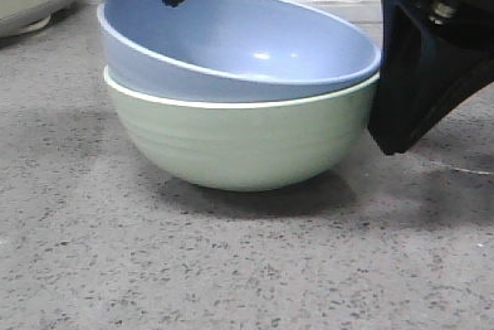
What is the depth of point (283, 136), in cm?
25.2
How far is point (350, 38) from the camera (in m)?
0.33
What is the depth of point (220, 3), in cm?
34.9
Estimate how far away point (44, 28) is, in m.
0.62
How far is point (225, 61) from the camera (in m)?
0.36
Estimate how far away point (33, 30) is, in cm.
60.2
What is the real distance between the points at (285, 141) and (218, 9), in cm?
13.2
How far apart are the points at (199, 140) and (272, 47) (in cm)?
12.6
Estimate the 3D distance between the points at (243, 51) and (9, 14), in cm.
29.6
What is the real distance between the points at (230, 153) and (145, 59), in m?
0.05
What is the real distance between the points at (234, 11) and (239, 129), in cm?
13.2
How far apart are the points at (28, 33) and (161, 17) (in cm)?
33.7
